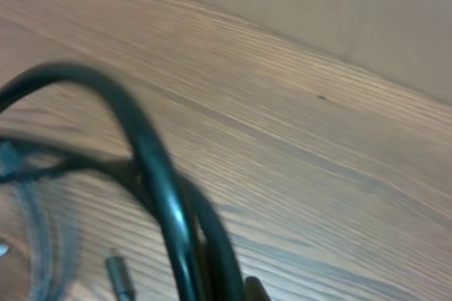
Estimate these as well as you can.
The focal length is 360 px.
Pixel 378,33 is 0.052 meters above the table.
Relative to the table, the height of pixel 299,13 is 0.038 meters.
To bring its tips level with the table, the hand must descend 0.224 meters.
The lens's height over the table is 0.322 meters.
